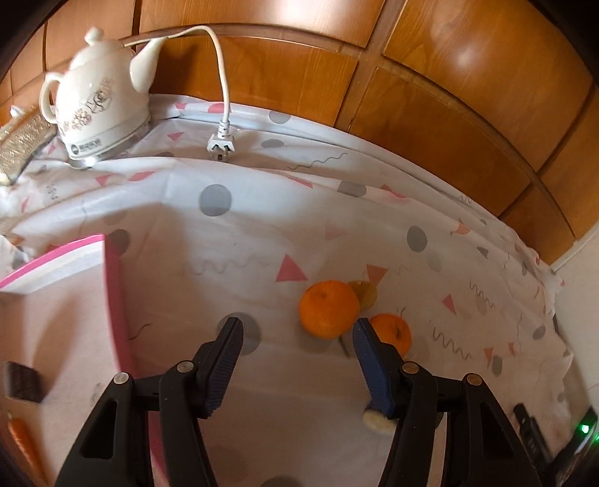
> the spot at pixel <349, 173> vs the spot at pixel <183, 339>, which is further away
spot at pixel <349, 173>
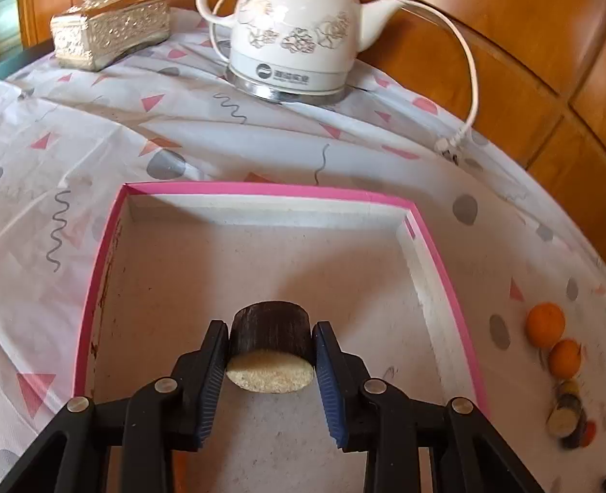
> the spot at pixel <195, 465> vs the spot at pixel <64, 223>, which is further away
spot at pixel <64, 223>
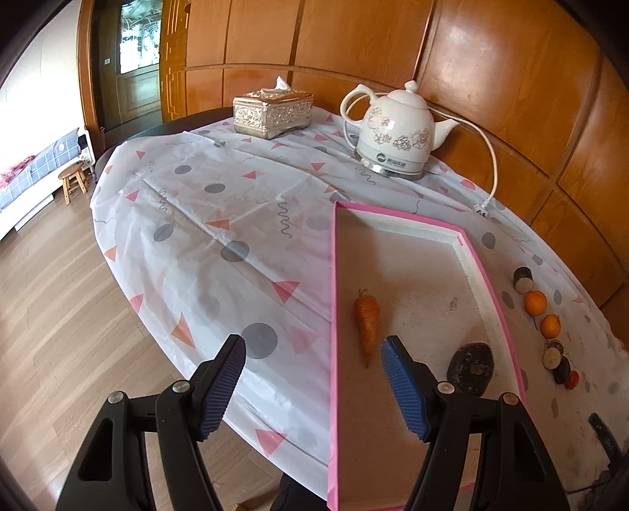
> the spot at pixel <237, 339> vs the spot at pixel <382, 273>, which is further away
spot at pixel <382, 273>
